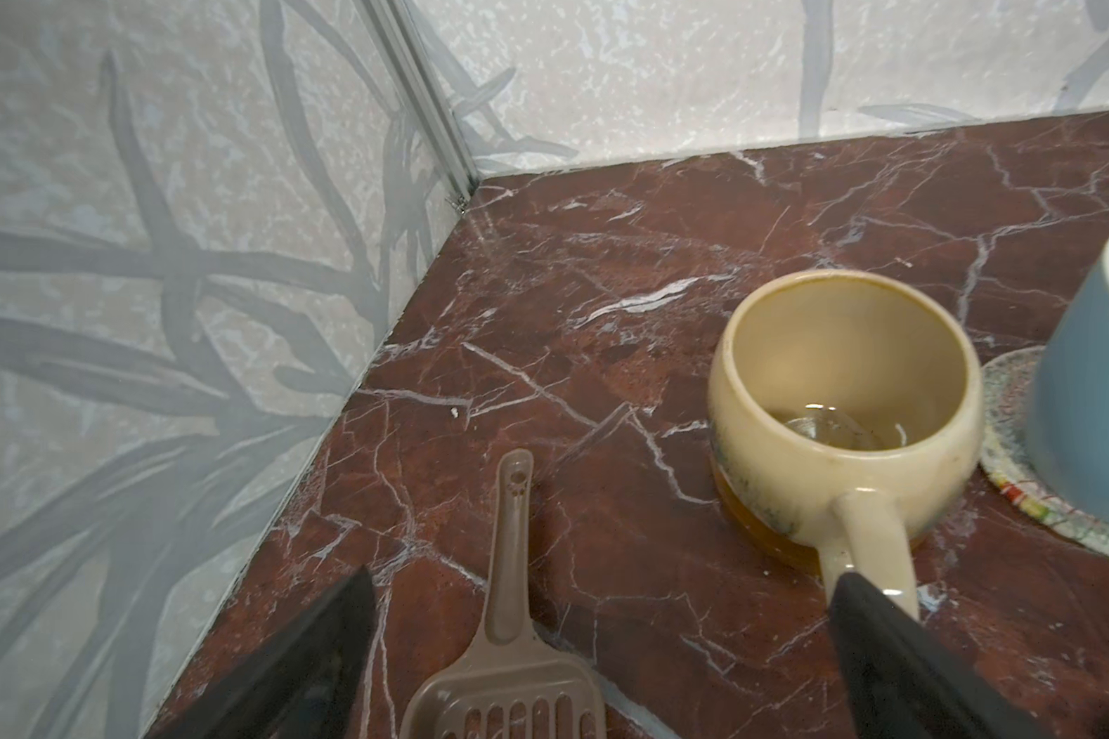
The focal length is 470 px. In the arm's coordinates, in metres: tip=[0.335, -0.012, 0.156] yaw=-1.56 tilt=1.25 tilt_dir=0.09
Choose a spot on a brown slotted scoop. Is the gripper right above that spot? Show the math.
Brown slotted scoop: pixel (504, 678)
Spot straight below the gripper: (677, 722)
Error right in the picture: about -0.072 m
Error up in the picture: about 0.015 m
Picture right, in the arm's axes = (cos(yaw), sin(yaw)) = (cos(-1.56), sin(-1.56)) = (0.011, -1.000)
Picture up, in the arm's axes = (-sin(yaw), cos(yaw)) = (1.000, 0.011)
Move = error right * picture right + error up * picture up = -0.072 * (0.011, -1.000) + 0.015 * (1.000, 0.011) = (0.014, 0.072) m
Goal = tip + move = (0.335, -0.012) + (0.014, 0.072) = (0.349, 0.060) m
Length of the move = sqrt(0.014^2 + 0.072^2) = 0.073 m
Lined up (within 0.02 m)? 0.073 >= 0.02, so no
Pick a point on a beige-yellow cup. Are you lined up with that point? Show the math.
Beige-yellow cup: pixel (840, 380)
Spot straight below the gripper: (677, 722)
Error right in the picture: about 0.099 m
Error up in the picture: about 0.115 m
Picture right, in the arm's axes = (cos(yaw), sin(yaw)) = (cos(-1.56), sin(-1.56)) = (0.011, -1.000)
Picture up, in the arm's axes = (-sin(yaw), cos(yaw)) = (1.000, 0.011)
Move = error right * picture right + error up * picture up = 0.099 * (0.011, -1.000) + 0.115 * (1.000, 0.011) = (0.116, -0.098) m
Goal = tip + move = (0.335, -0.012) + (0.116, -0.098) = (0.451, -0.110) m
Length of the move = sqrt(0.116^2 + (-0.098)^2) = 0.152 m
Lined up (within 0.02 m)? 0.152 >= 0.02, so no
